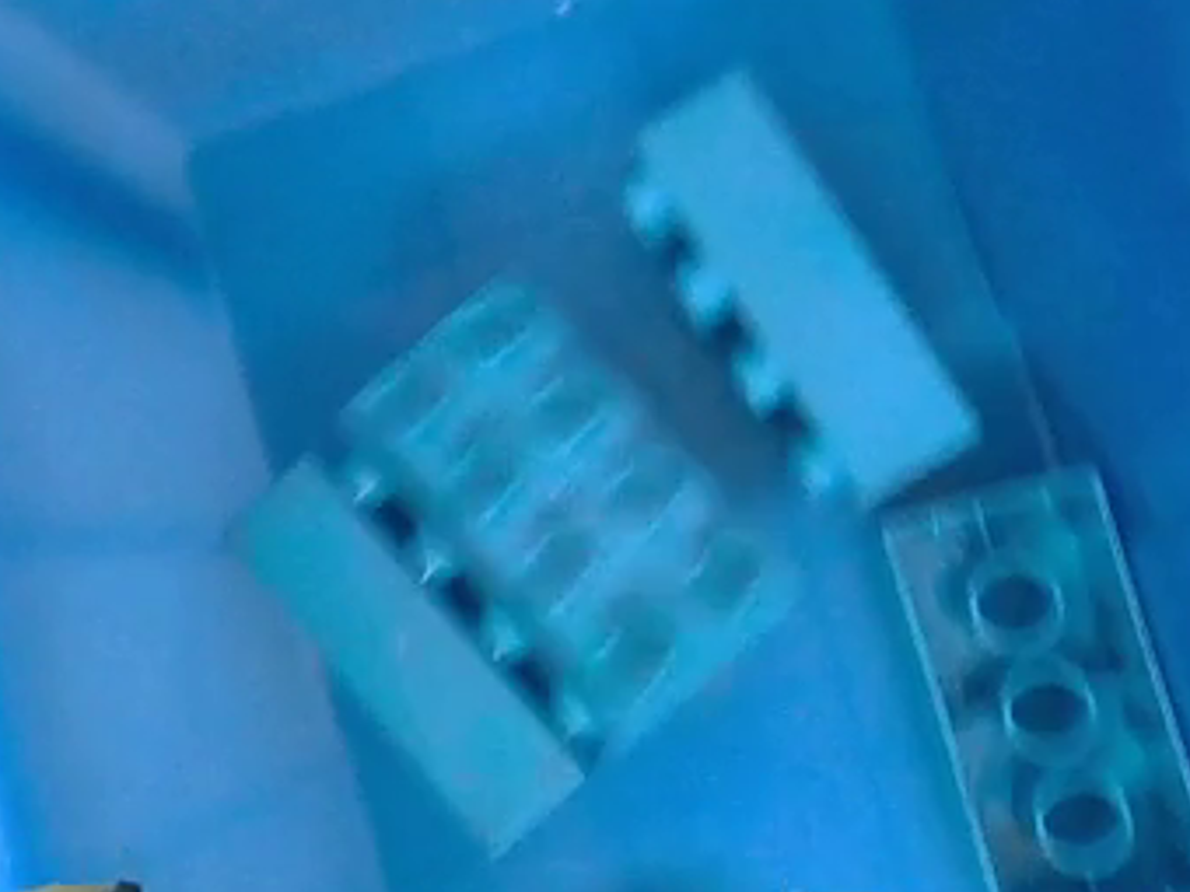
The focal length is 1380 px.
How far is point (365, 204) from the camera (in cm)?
24.1
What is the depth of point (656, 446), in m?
0.202
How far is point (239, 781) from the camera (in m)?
0.186
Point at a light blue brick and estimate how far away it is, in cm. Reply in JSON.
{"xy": [1093, 830], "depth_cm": 19.5}
